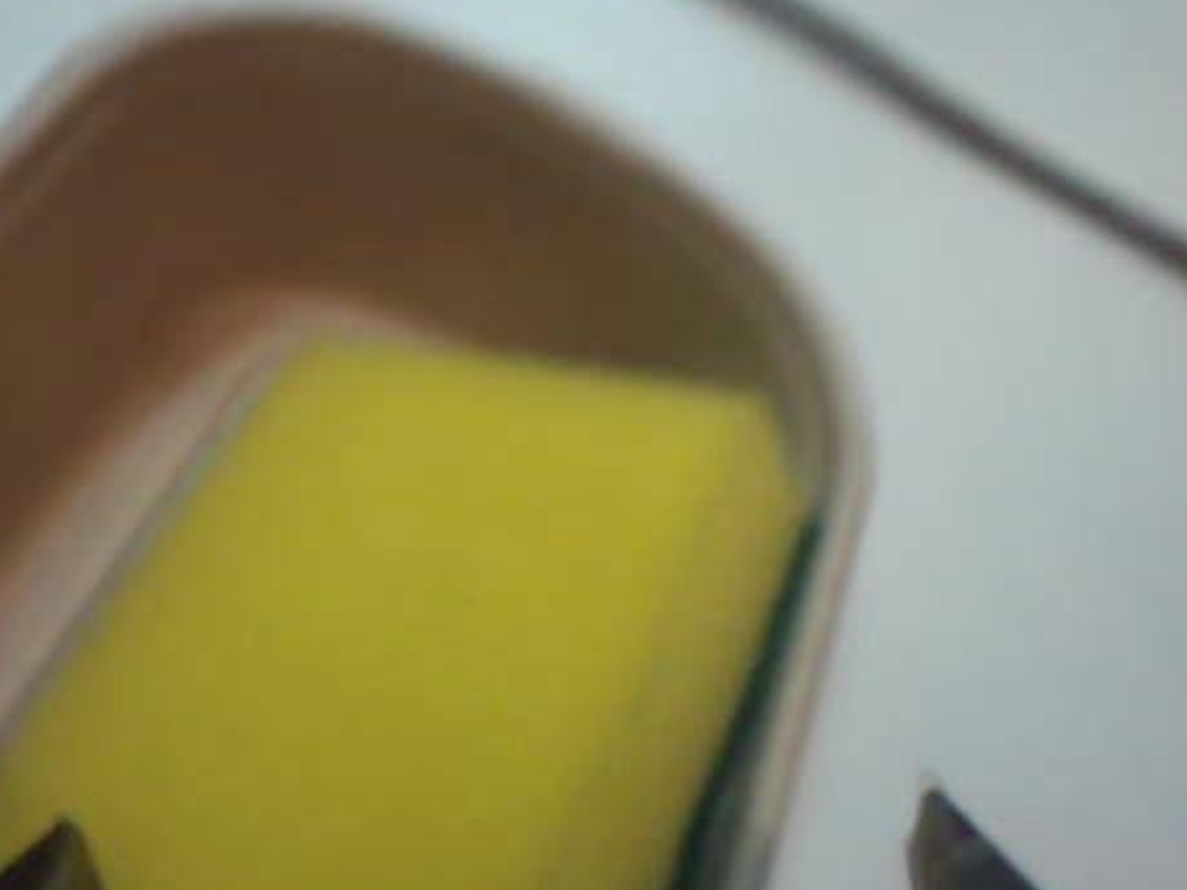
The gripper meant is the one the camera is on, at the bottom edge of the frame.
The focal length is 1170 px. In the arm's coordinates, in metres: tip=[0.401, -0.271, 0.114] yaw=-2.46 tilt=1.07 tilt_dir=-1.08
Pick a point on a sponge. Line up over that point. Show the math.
Sponge: pixel (409, 671)
Where the gripper would land: (457, 879)
Gap right in the image ≈ -0.006 m
Gap up in the image ≈ 0.019 m
Image right, in the arm's axes = (cos(yaw), sin(yaw)) = (cos(-2.46), sin(-2.46)) = (-0.777, -0.630)
Image up, in the arm's axes = (-sin(yaw), cos(yaw)) = (0.630, -0.777)
Move = gap right × image right + gap up × image up = -0.006 × (-0.777, -0.630) + 0.019 × (0.630, -0.777) = (0.017, -0.011) m
Goal = tip + move = (0.401, -0.271) + (0.017, -0.011) = (0.418, -0.282) m
Length of the move = √(0.017² + (-0.011)²) = 0.02025 m
Lined up to begin with (within 0.02 m)? 0.02025 ≥ 0.02, so no
